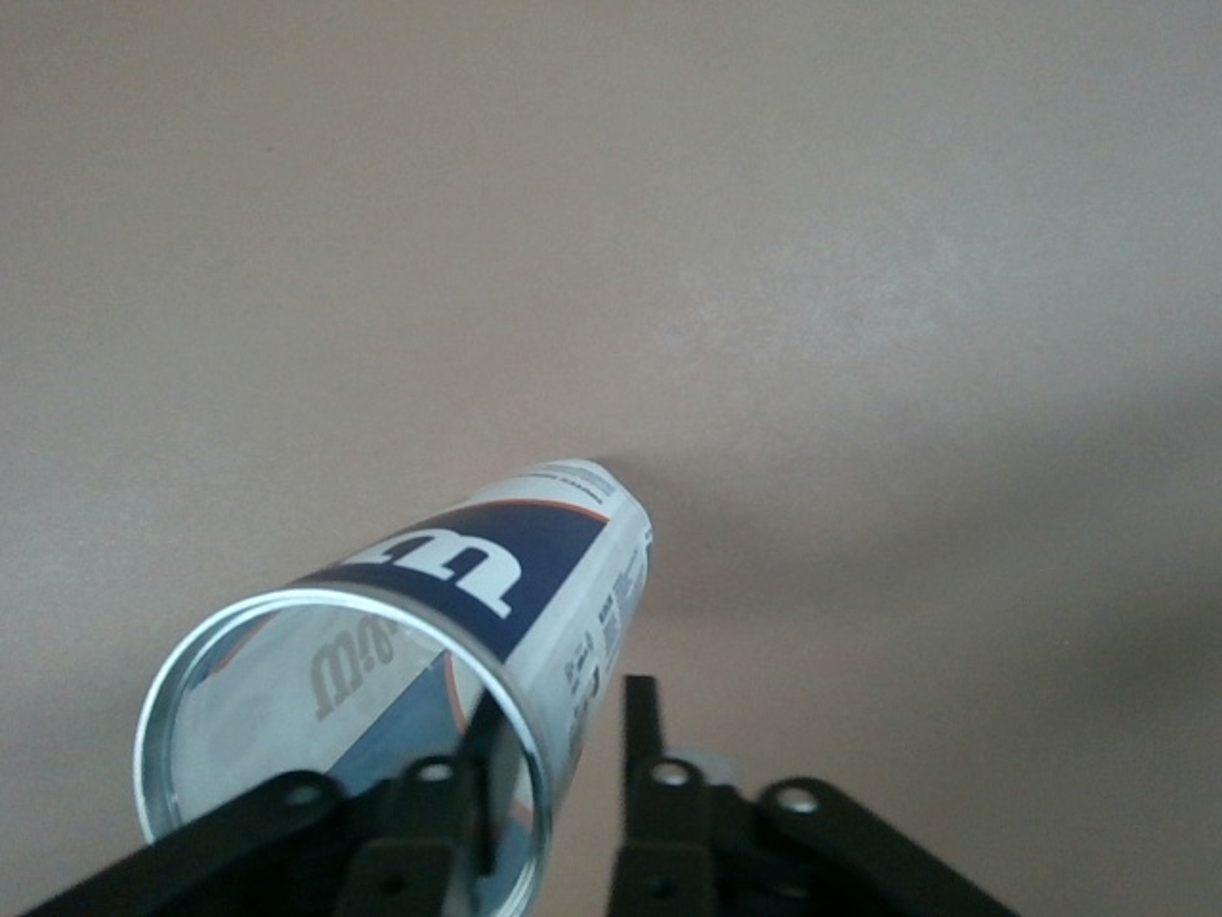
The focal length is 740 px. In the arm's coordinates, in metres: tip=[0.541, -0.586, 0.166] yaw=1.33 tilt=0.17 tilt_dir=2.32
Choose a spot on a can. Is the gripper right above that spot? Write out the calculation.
Can: at (350, 673)
Where the gripper would land: (570, 746)
Error right in the image ~ -0.055 m
Error up in the image ~ 0.012 m
Image right, in the arm's axes = (cos(yaw), sin(yaw)) = (cos(1.33), sin(1.33)) = (0.238, 0.971)
Image up, in the arm's axes = (-sin(yaw), cos(yaw)) = (-0.971, 0.238)
Move = error right * image right + error up * image up = -0.055 * (0.238, 0.971) + 0.012 * (-0.971, 0.238) = (-0.025, -0.051) m
New position = tip + move = (0.541, -0.586) + (-0.025, -0.051) = (0.516, -0.637) m
Length of the move = sqrt((-0.025)**2 + (-0.051)**2) = 0.057 m
Lined up (within 0.02 m)? 0.057 >= 0.02, so no
